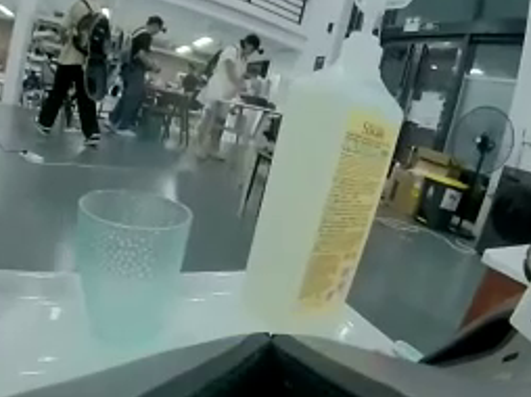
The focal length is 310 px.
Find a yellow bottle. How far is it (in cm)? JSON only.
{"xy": [339, 120], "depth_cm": 22.6}
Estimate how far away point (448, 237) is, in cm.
300.9
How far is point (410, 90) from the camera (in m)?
4.489
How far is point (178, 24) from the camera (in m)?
5.303
